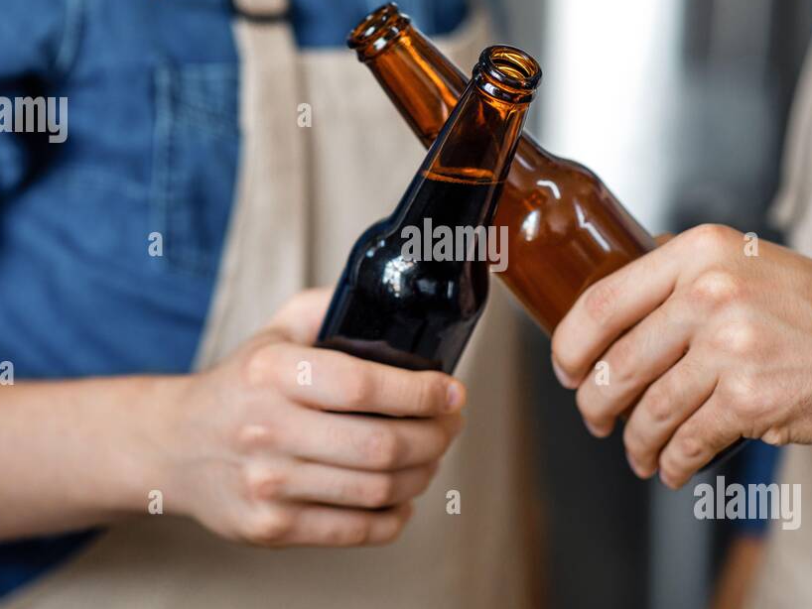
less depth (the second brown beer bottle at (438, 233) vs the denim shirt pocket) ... the second brown beer bottle
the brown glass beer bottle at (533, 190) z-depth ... 809 mm
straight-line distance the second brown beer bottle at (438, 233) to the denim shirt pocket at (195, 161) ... 241 mm
